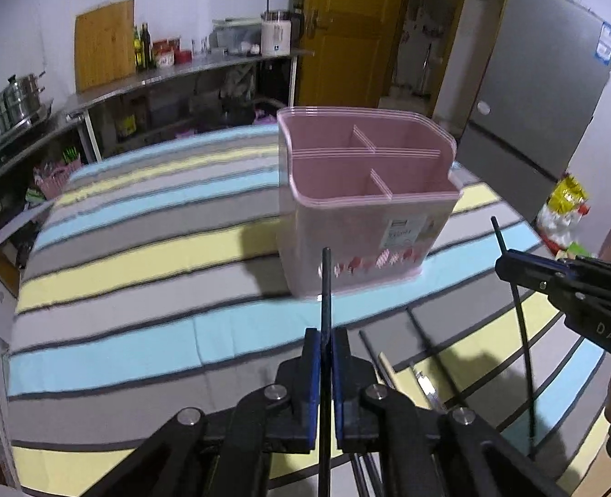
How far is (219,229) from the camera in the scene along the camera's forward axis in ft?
1.011

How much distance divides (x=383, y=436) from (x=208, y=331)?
197mm

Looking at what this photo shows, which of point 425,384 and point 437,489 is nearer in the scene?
point 437,489

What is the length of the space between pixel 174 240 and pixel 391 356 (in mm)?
254

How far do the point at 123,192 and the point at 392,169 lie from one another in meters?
0.366

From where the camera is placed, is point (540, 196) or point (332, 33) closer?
point (540, 196)

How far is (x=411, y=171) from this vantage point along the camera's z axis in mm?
233

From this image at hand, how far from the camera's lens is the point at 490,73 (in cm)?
80.3

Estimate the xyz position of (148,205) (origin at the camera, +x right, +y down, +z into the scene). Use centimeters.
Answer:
(-20.9, -5.9, 33.0)

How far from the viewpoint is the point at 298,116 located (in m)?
0.222

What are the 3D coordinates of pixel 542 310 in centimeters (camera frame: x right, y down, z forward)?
(29.9, 7.4, 25.6)

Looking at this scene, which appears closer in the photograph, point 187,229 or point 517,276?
point 517,276

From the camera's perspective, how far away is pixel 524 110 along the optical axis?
0.767 m

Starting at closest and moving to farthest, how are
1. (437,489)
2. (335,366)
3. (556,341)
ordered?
(437,489)
(335,366)
(556,341)

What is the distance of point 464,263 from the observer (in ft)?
0.978

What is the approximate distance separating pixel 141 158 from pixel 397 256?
468mm

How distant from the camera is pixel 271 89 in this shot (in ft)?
4.872

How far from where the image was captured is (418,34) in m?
2.692

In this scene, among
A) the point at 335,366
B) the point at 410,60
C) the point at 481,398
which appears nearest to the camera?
the point at 335,366

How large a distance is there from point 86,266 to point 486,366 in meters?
0.446

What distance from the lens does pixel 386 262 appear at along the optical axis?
254 mm

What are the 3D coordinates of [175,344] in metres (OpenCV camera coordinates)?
(-0.113, 0.081, 0.214)

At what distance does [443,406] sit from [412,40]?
4.023m
